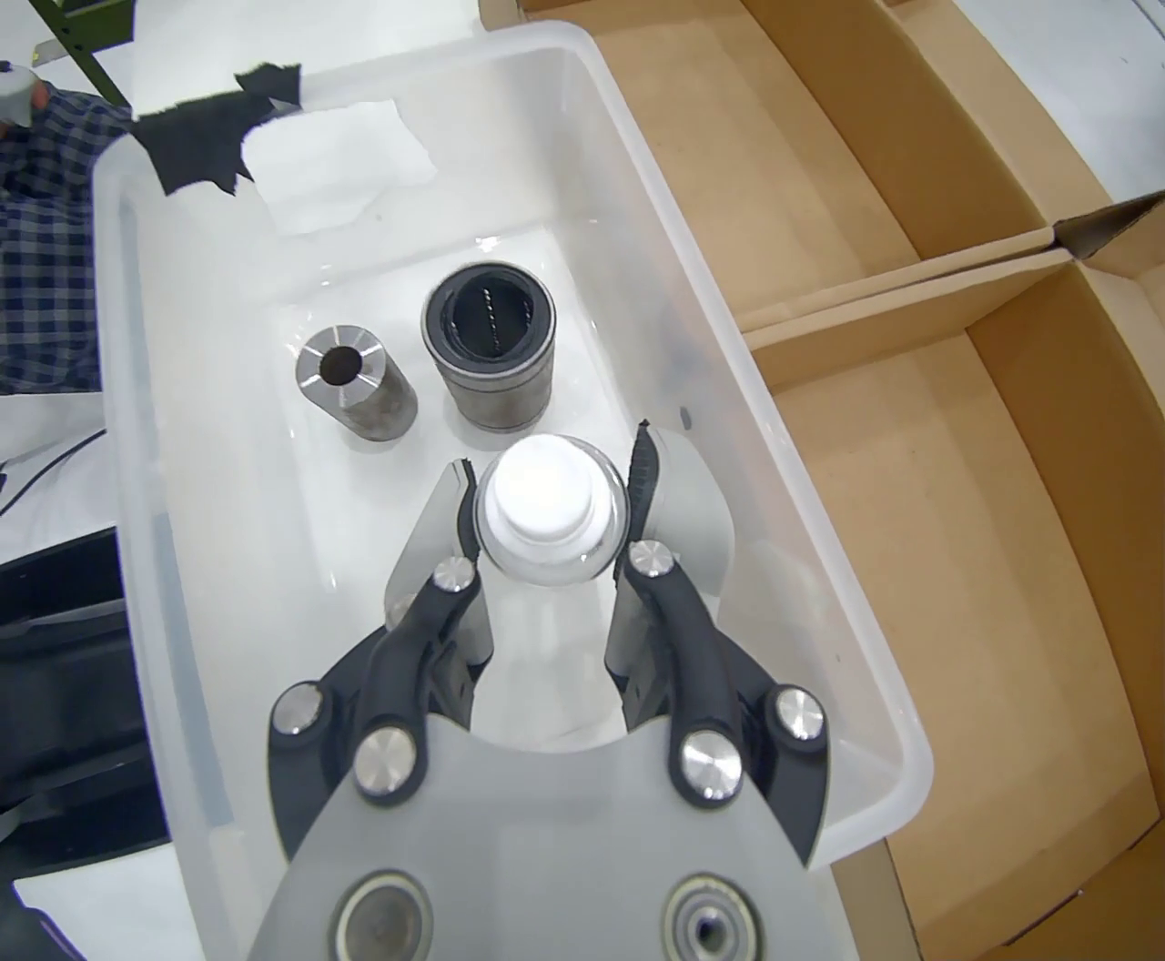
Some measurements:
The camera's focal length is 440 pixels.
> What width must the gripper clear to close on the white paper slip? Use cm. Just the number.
4.6
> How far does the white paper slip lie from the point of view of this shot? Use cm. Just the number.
18.8
